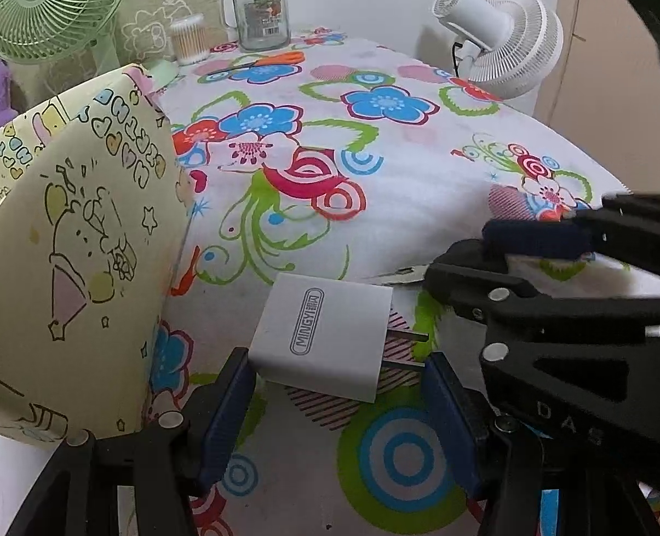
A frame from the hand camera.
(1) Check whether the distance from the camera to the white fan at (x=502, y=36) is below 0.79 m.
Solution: Yes
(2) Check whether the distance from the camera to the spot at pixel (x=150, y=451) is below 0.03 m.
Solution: No
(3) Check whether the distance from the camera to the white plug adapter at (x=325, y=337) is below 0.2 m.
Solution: Yes
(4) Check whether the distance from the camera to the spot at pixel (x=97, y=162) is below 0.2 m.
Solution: Yes
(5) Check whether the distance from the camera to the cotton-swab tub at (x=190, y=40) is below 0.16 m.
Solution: No
